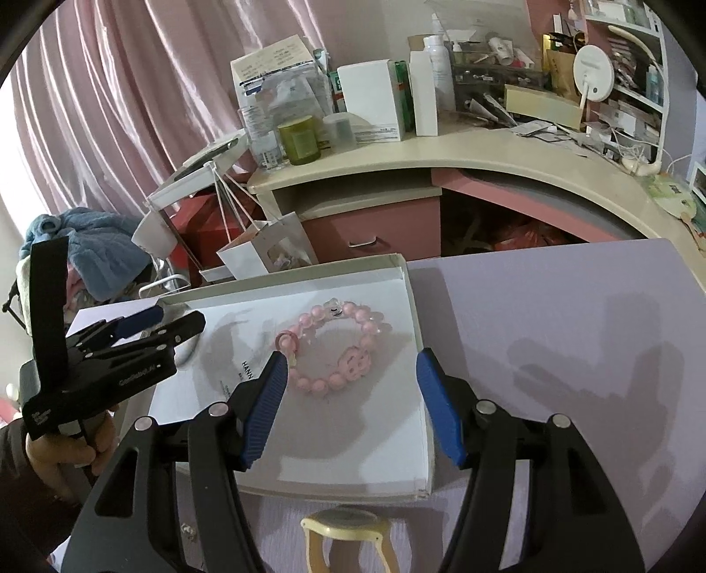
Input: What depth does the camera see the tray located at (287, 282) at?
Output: It's 25.8 centimeters away.
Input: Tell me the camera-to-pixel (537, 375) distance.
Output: Maybe 15.7 centimeters.
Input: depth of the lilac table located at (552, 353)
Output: 16.3 centimeters or so.
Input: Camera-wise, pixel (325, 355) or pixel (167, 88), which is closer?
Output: That would be pixel (325, 355).
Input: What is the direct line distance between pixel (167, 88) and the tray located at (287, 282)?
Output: About 91.8 centimeters, straight-line.
